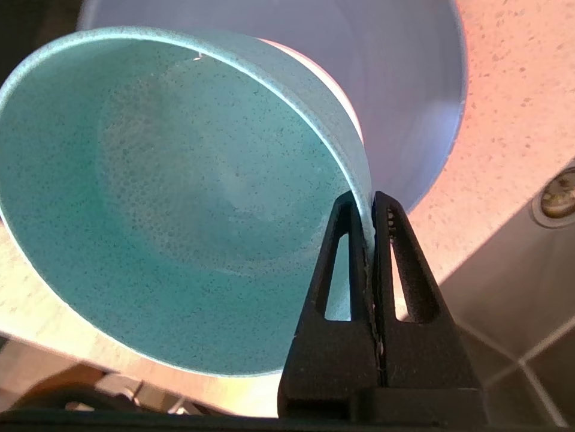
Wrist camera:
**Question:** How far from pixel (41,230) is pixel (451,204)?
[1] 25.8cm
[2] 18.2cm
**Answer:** [1]

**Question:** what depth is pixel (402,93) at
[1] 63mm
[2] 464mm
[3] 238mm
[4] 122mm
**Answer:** [3]

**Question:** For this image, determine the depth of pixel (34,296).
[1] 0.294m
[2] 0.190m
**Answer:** [1]

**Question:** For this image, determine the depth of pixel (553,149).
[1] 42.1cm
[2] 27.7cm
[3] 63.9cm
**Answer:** [2]

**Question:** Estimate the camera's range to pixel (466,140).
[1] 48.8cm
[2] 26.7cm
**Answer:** [2]

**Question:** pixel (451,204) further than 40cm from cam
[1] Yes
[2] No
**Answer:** [2]

